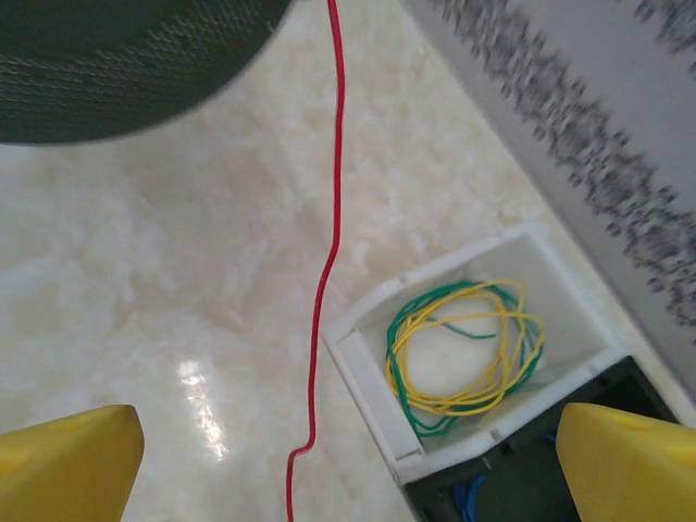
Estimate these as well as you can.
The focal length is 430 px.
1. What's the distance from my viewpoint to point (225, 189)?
390 mm
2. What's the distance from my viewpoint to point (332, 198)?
405 mm
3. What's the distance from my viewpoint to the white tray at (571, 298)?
318 mm
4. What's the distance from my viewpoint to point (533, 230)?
332 mm
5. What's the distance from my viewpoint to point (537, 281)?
339 mm
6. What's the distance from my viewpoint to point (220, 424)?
310 mm
